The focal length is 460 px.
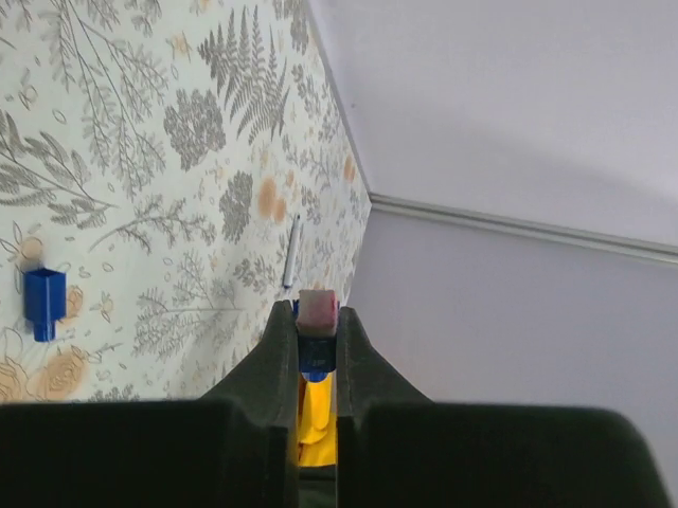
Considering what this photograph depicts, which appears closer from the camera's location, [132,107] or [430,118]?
[132,107]

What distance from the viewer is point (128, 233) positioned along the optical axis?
26.2 cm

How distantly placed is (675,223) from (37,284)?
0.93 metres

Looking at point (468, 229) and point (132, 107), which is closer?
point (132, 107)

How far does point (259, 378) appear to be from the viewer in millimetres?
86

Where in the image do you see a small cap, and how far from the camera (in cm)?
(45,296), 20.0 cm

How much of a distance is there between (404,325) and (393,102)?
470 mm

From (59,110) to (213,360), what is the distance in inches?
9.99

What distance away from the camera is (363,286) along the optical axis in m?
0.97

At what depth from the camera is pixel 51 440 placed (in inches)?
1.22

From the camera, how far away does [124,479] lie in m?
0.03

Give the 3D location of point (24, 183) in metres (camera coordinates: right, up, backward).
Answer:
(-0.136, 0.030, -0.192)

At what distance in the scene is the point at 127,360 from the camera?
28.4cm

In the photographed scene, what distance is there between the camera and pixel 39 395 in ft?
0.73

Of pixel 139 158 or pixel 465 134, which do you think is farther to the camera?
pixel 465 134

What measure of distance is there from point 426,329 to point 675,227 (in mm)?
474

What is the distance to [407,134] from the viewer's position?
71.7 centimetres

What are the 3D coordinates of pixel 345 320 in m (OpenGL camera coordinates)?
(0.002, -0.019, -0.128)
